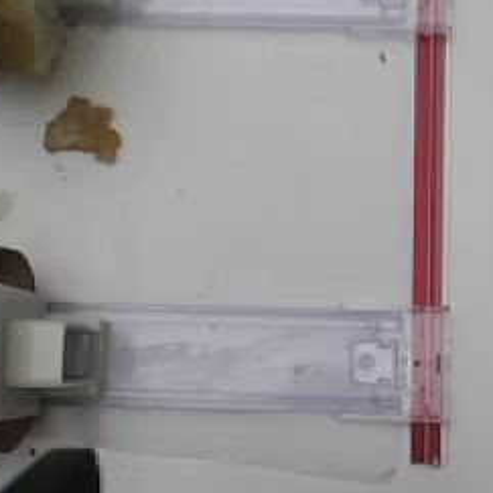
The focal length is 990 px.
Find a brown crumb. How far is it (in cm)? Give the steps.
Position in the image: (84, 128)
Edge pixels: (50, 122), (120, 134)
Size in pixels = sqrt((120 - 50)^2 + (134 - 122)^2) = 71 px
True size: about 2.4 cm
Distance from the camera = focal length * true size / size in pixels = 990 * 2.4 / 71 = 33.5 cm
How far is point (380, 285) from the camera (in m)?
0.334
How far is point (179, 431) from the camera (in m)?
0.329
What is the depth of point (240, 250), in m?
0.336
